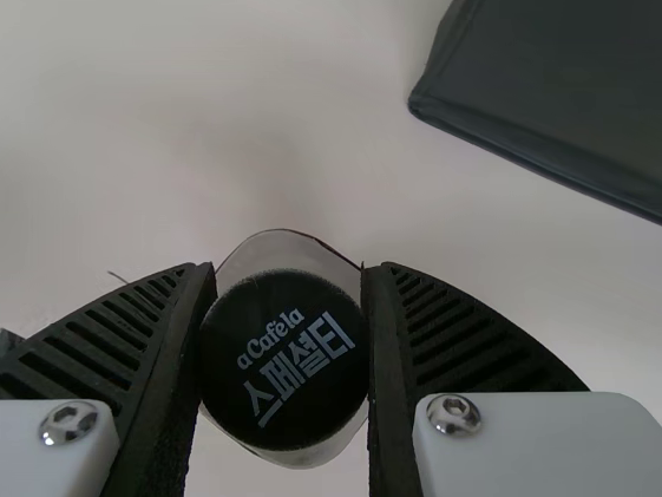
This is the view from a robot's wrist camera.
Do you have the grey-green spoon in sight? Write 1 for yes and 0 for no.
0
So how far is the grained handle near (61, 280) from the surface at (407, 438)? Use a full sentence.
I can't tell, because I don't see any grained handle.
does the camera sit more than 100 millimeters from the surface at (661, 23)
Write 1 for yes and 0 for no.
1
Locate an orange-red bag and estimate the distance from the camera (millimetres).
No orange-red bag in view, so I can't say.
Check whether the camera can see a coffee bottle. Write 1 for yes and 0 for no.
1
